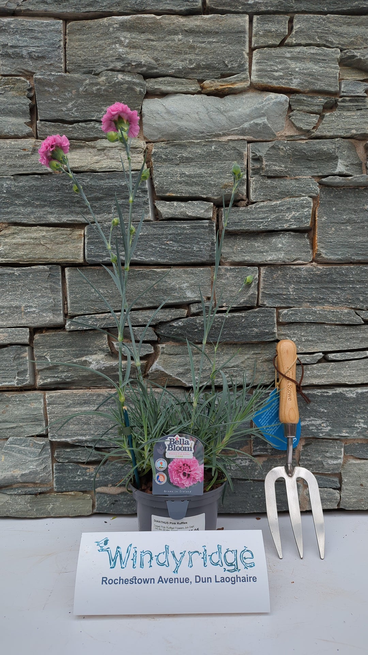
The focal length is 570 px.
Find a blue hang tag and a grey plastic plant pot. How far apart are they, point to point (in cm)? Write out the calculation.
Blue hang tag: at (274, 424), depth ≈ 88.3 cm
Grey plastic plant pot: at (177, 507), depth ≈ 75.8 cm
Difference across the image ≈ 17.4 cm
Depth difference = 88.3 − 75.8 = 12.5 cm
Straight-line distance = √(difference across the image² + depth difference²) = √(17.4² + 12.5²) = 21.4 cm
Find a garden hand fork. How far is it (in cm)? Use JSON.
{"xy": [290, 470], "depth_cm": 86.3}
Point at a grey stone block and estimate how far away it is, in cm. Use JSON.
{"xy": [164, 40], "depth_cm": 89.2}
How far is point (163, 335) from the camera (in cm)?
91.5
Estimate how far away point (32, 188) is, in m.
0.901
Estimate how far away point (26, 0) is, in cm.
88.9
